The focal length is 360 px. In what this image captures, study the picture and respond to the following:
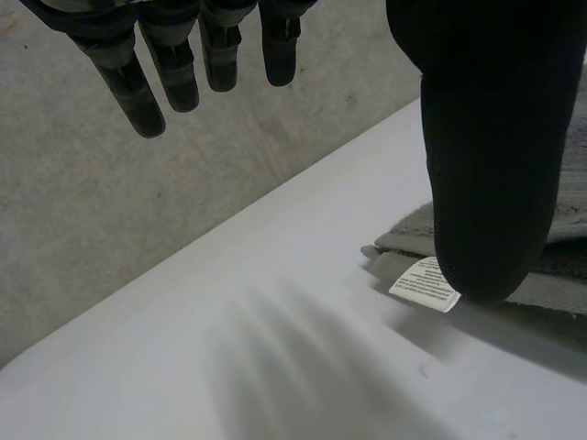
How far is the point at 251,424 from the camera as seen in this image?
24.7 centimetres

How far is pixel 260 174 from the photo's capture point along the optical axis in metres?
0.681

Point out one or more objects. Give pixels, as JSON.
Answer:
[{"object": "label", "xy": [424, 283]}]

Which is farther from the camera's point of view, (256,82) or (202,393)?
(256,82)

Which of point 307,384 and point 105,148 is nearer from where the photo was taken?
point 307,384

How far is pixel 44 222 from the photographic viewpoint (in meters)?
0.551

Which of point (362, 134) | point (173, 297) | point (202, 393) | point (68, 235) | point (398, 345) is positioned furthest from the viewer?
point (362, 134)

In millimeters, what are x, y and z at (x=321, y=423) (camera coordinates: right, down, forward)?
(17, 125, 223)

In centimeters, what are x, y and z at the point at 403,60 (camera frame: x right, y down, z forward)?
(23.3, -35.0, 76.8)

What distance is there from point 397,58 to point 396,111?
0.110 meters

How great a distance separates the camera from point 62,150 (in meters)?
0.546

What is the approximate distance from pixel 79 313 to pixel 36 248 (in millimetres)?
125

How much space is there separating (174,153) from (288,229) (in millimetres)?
254

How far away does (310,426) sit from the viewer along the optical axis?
0.225m

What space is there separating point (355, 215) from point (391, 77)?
1.457ft

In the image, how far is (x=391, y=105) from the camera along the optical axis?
30.43 inches

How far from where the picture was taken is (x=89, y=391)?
386 millimetres

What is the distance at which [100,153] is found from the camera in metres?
0.567
